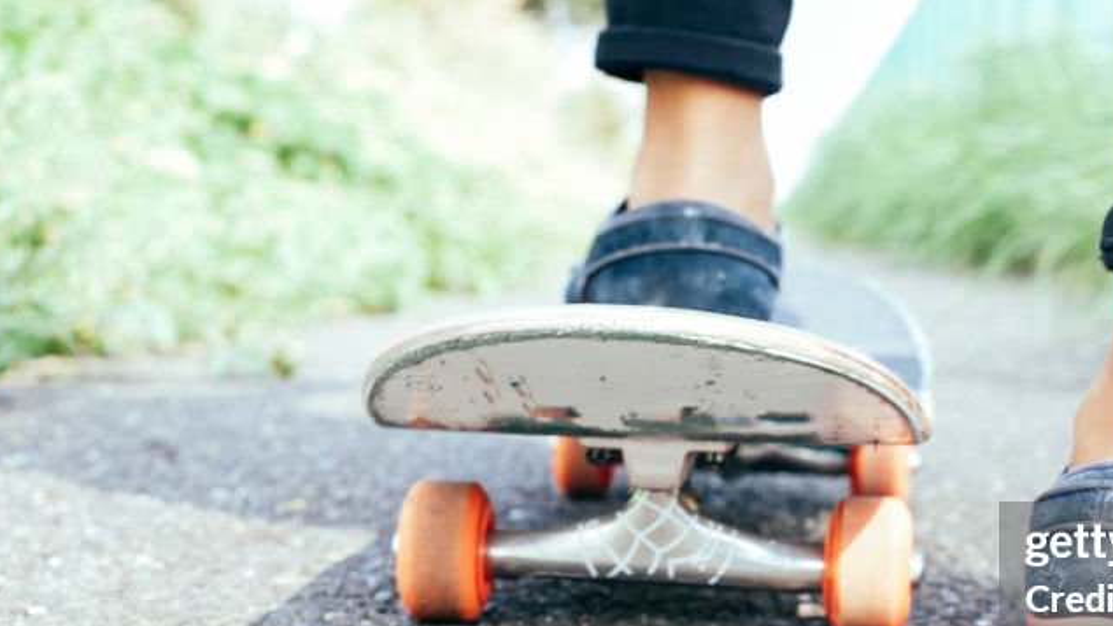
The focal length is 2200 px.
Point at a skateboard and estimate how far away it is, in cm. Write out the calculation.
Position in the image: (665, 435)
Edges: (374, 419), (928, 435)
Apparent size = √((928 - 374)² + (435 - 419)²) = 554 px
Physical size ≈ 21.8 cm
Depth = focal length · physical size / apparent size = 2200 · 21.8 / 554 = 86.6 cm
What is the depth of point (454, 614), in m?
0.887
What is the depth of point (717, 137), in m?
0.967
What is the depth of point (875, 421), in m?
0.851
